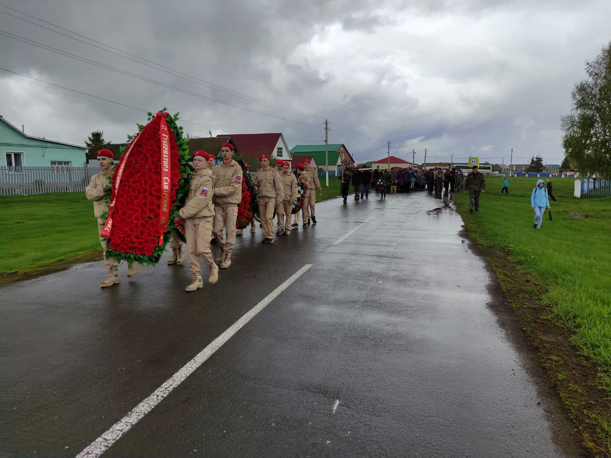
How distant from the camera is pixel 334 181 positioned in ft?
179

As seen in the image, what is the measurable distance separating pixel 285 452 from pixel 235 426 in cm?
44

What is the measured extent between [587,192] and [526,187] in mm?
12586

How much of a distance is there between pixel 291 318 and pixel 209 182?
2.63m

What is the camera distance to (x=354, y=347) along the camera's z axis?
4.28 meters

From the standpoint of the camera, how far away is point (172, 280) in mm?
6957

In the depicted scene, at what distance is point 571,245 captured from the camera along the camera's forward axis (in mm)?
10344

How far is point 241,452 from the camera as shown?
2689 millimetres

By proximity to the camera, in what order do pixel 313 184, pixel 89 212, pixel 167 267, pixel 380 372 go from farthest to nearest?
pixel 89 212 → pixel 313 184 → pixel 167 267 → pixel 380 372

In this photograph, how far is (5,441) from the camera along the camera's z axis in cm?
281

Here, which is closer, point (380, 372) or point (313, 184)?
point (380, 372)

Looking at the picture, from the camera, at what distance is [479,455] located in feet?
8.77

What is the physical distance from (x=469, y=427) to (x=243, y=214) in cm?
774

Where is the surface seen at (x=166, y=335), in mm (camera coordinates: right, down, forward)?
(-1493, 1143, 4605)

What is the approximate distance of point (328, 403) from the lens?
324cm

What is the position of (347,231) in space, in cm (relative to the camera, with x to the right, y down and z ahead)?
(119, 6, 1216)

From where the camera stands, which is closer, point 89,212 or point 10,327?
point 10,327

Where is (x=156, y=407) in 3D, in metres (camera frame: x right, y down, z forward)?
(-1.11, 1.33, 3.20)

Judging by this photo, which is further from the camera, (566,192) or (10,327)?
(566,192)

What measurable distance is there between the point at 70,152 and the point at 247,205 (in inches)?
1069

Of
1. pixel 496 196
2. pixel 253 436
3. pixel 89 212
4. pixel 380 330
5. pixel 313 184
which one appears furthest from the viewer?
pixel 496 196

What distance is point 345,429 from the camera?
2.92 m

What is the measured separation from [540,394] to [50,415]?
12.2 feet
